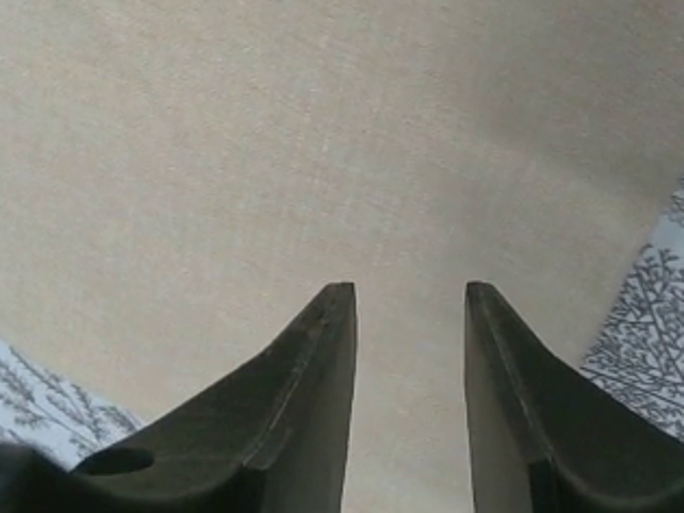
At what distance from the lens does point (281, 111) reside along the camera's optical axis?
0.661 feet

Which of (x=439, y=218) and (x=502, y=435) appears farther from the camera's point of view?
(x=439, y=218)

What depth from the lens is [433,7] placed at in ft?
0.558

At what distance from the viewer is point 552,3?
0.159 m

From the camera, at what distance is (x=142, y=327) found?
0.270 m

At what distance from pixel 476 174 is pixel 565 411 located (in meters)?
0.106

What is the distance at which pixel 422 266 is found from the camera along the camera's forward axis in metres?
0.209

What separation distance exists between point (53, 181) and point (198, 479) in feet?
0.652

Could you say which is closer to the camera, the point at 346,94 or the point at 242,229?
the point at 346,94

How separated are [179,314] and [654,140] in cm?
15.1

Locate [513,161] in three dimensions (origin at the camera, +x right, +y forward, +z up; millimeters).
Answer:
(37, 182, 21)

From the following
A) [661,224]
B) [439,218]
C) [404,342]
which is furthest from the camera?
[404,342]

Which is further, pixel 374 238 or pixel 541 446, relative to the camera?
pixel 374 238

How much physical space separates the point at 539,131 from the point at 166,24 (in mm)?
92

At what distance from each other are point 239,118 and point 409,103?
1.79 inches

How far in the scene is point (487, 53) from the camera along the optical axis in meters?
0.170

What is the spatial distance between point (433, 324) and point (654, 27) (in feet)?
0.315

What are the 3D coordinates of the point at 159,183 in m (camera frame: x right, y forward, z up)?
(-0.048, 0.232, 0.020)

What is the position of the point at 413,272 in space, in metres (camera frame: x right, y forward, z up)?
(0.018, 0.211, -0.004)

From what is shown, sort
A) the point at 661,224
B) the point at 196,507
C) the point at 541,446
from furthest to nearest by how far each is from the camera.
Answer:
the point at 661,224 > the point at 541,446 > the point at 196,507

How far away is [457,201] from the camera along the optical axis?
194 millimetres

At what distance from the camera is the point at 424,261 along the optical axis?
20.8 cm

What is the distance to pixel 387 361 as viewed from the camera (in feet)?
0.764
